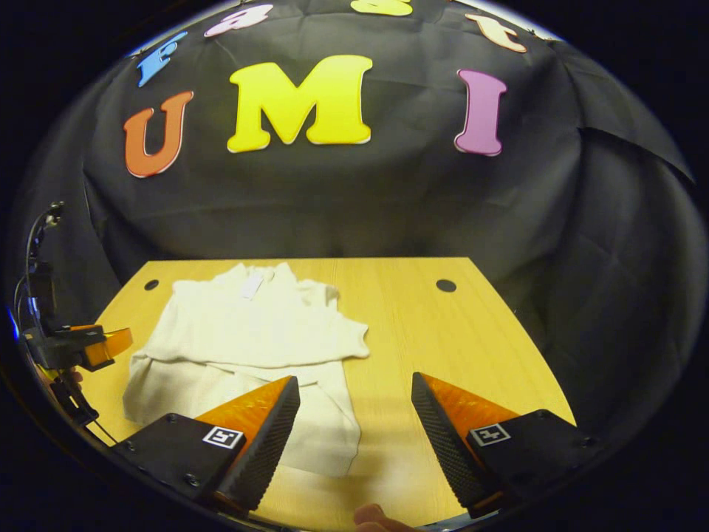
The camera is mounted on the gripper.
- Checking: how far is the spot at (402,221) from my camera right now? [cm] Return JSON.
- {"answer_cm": 71.5}
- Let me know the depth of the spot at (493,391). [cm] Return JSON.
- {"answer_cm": 32.0}
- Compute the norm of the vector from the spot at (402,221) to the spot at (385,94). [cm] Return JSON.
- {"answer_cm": 44.3}
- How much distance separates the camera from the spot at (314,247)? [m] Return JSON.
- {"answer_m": 0.741}
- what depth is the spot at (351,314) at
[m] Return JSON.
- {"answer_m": 0.512}
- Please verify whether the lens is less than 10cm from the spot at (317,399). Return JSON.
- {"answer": false}
